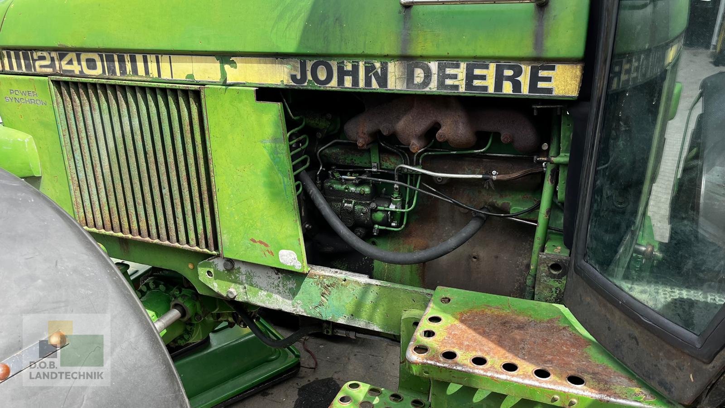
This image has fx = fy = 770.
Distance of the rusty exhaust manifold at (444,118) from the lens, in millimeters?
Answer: 1997 millimeters.
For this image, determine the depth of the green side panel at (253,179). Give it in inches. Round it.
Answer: 85 inches.
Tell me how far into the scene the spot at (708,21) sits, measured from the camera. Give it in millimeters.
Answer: 1501 millimeters.
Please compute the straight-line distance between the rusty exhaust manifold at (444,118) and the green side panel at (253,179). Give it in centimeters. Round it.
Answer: 56 centimeters.
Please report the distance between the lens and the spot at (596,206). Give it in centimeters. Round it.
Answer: 175 centimeters.
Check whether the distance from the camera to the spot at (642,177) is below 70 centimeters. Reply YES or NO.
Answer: NO.
